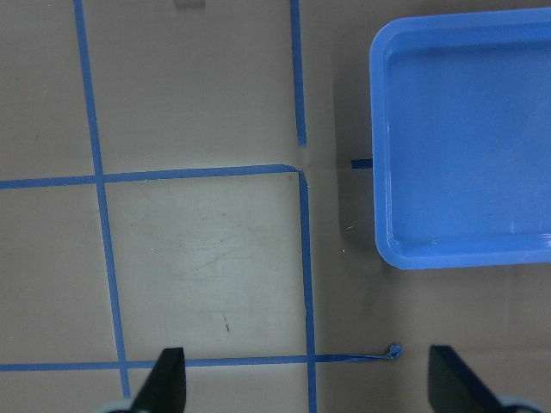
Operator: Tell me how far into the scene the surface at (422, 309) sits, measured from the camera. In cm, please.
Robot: It's 48.4cm away.
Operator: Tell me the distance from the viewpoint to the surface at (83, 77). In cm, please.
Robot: The camera is 45.5cm from the surface at (83, 77).
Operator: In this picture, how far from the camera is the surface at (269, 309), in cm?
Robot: Depth: 49.1cm.
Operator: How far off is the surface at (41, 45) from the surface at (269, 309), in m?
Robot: I'd say 0.404m.
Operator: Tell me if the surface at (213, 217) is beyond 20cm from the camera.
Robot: yes
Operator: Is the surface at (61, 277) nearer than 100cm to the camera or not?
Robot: yes
